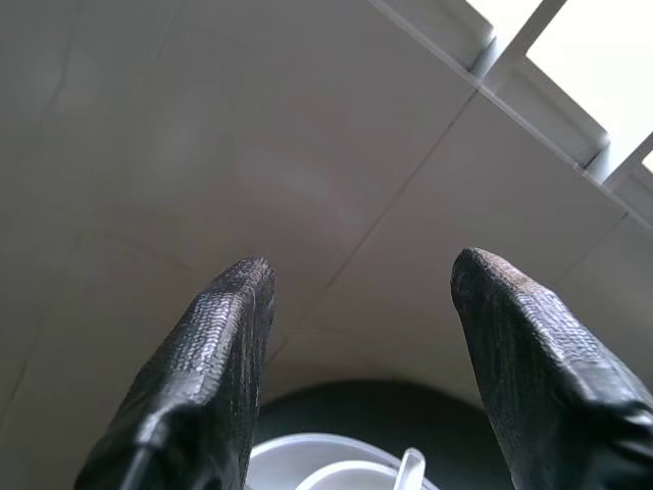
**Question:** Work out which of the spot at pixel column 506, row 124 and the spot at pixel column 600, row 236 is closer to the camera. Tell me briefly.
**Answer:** The spot at pixel column 506, row 124.

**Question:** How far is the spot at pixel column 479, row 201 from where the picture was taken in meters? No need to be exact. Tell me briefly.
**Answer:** Close to 0.36 metres.

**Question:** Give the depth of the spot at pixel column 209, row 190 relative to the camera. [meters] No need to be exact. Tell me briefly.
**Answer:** It's about 0.33 metres away.

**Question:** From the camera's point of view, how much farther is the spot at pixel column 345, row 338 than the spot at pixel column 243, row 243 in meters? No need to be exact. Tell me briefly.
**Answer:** 0.07 metres farther.

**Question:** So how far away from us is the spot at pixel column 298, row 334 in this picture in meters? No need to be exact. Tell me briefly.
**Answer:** Approximately 0.42 metres.

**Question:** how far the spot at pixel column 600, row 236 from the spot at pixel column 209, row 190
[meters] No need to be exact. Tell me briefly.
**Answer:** It's about 0.36 metres.

